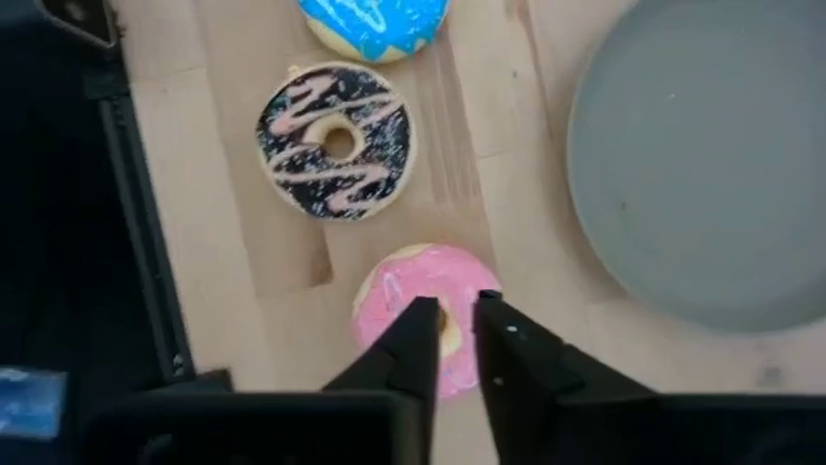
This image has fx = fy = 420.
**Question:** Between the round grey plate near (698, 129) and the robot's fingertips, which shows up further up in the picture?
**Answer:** In the picture, the round grey plate near (698, 129) appears further up.

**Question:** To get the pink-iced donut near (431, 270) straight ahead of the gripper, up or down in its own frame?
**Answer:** In the tool frame, the vertical direction toward the pink-iced donut near (431, 270) is down.

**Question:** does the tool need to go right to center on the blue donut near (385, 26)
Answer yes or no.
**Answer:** no

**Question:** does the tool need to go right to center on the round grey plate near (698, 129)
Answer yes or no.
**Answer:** yes

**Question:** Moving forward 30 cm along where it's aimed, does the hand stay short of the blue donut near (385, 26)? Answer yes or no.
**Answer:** no

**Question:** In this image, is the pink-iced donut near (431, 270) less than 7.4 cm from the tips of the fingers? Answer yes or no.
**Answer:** no

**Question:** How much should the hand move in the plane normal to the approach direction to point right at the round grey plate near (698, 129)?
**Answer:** You'd move 15.0 cm to the right and 2.9 cm up.

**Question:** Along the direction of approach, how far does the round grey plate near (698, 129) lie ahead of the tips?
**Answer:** It's 14.6 cm.

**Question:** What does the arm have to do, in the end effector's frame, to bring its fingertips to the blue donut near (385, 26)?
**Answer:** Measured from the fingertips in the end effector's frame, the blue donut near (385, 26) lies 2.6 cm to the left, 8.0 cm up and 13.7 cm forward.

